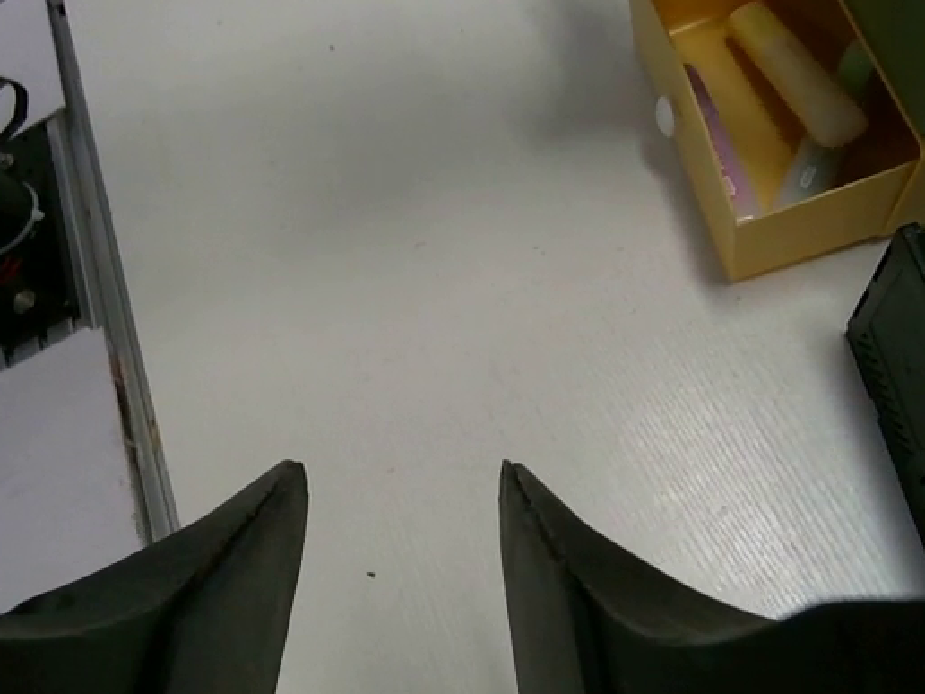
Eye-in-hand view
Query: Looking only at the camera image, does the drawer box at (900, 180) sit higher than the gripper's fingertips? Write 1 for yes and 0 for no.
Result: 1
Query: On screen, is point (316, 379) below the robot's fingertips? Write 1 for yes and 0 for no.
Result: 0
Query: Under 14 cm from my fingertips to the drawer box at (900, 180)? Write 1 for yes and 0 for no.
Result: 0
